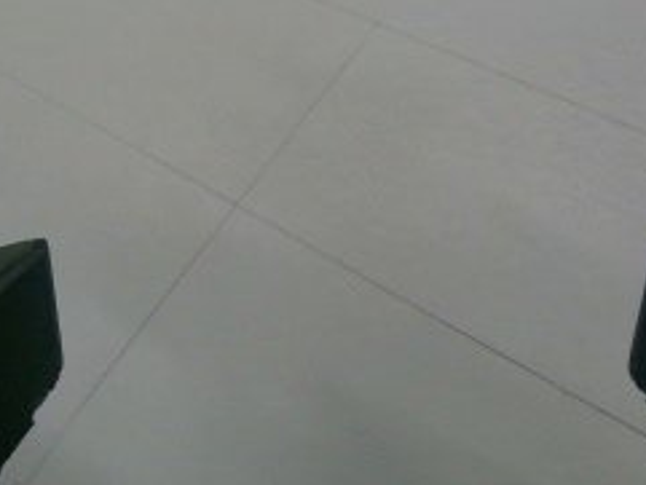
Q1. How much distance separates the camera from the spot at (497, 472)?
A1. 158 millimetres

Q2. What's the camera's distance to the spot at (79, 76)?
A2. 219 millimetres

Q3. Depth of the spot at (438, 419) from the viewer?
A3. 164 millimetres

Q4. So how far away from us is the spot at (542, 210) in this picture?
A4. 189 millimetres

Q5. How far is it from the spot at (497, 472) over to the spot at (229, 71)?
A5. 161 millimetres

Q6. Estimate depth: the spot at (180, 129).
A6. 206 millimetres

